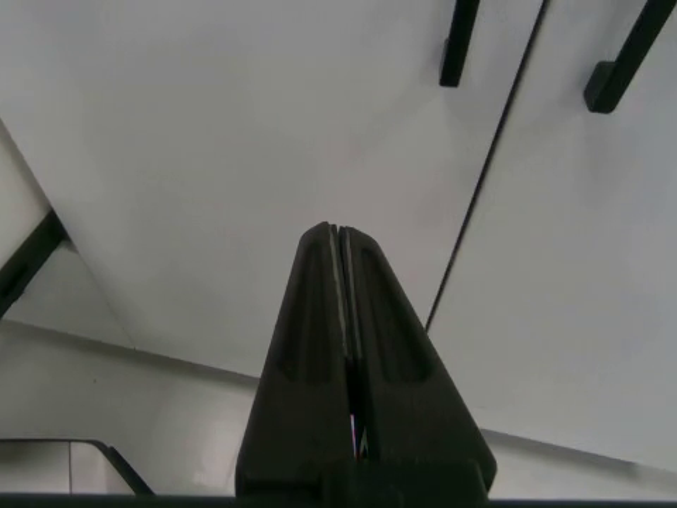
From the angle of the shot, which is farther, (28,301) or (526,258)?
(28,301)

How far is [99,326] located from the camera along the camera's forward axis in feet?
1.976

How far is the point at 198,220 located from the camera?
1.225 ft

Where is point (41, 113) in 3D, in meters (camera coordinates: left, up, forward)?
(0.214, 0.101, 0.309)

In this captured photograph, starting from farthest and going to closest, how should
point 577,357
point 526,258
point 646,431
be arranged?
point 646,431, point 577,357, point 526,258

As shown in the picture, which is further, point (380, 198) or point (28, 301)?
point (28, 301)

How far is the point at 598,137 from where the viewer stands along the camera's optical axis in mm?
254

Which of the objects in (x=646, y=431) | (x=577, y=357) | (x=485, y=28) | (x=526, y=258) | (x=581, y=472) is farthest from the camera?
(x=581, y=472)

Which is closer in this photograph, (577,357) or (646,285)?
(646,285)

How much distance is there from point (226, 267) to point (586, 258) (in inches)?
11.53

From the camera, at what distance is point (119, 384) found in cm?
70.0

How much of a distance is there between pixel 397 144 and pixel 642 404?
1.286ft

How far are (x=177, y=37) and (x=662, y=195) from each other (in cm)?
29.3

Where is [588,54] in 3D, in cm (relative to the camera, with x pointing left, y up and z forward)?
(-11.7, 9.4, 22.0)

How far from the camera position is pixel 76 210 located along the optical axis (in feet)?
1.300

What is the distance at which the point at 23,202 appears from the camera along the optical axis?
1.359 ft

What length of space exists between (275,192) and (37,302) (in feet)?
1.476

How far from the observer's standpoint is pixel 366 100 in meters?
0.257

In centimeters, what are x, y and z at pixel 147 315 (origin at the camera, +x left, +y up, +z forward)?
(23.5, -7.5, 54.2)

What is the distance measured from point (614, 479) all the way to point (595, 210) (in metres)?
0.546

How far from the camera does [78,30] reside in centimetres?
25.1

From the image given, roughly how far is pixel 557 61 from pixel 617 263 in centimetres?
16.6

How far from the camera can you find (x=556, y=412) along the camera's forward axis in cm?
51.9
